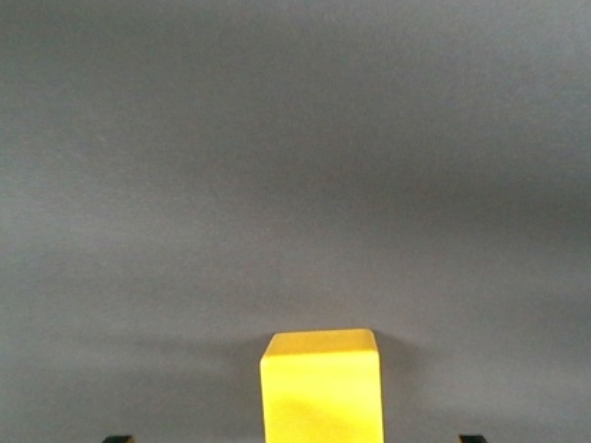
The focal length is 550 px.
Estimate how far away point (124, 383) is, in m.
0.271
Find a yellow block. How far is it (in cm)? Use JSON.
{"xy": [319, 373], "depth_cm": 22.0}
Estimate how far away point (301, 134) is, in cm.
26.0
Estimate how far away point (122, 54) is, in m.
0.258
